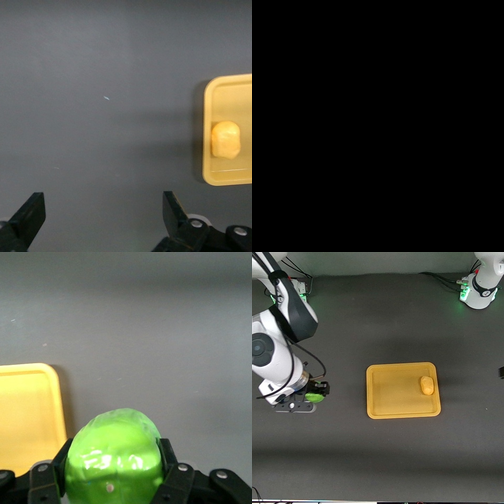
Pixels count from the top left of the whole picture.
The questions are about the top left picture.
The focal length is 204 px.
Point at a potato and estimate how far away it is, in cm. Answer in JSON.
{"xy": [226, 139], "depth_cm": 44.2}
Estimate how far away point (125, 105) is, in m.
0.479
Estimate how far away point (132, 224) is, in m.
0.569
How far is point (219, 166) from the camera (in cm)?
51.0
